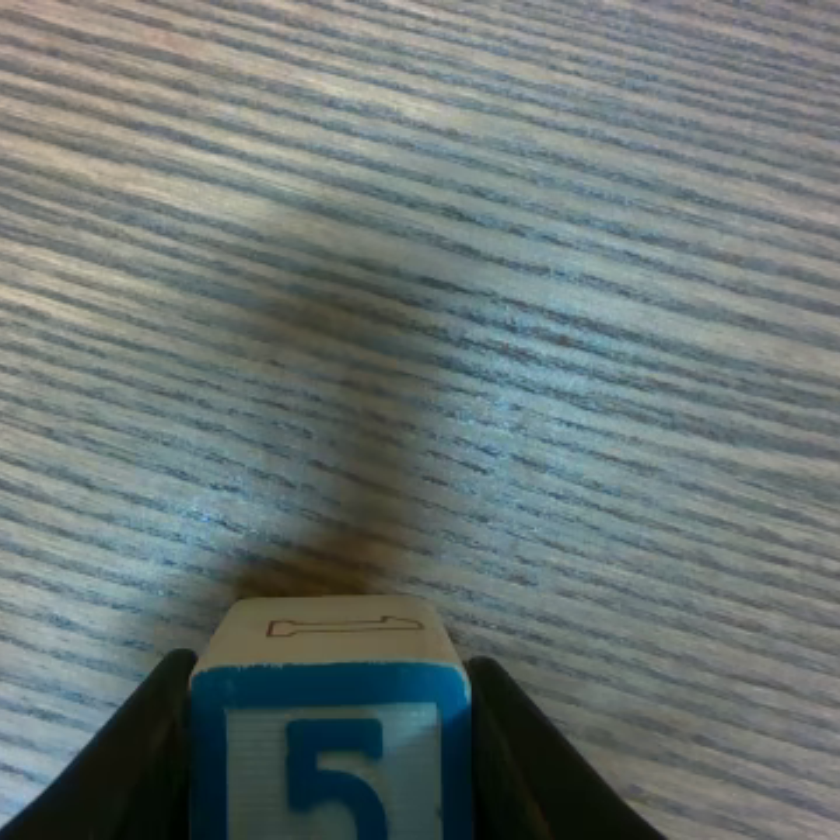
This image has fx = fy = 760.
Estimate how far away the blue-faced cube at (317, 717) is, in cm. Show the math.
Physical size ≈ 2.8 cm
Opposite edges: (192, 717), (470, 717)
Size in the image = 470 - 192 = 278 px
Distance = focal length · physical size / size in the image = 760 · 2.8 / 278 = 7.7 cm
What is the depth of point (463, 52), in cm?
11.2
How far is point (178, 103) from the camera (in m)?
0.11
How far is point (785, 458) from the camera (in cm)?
11.2
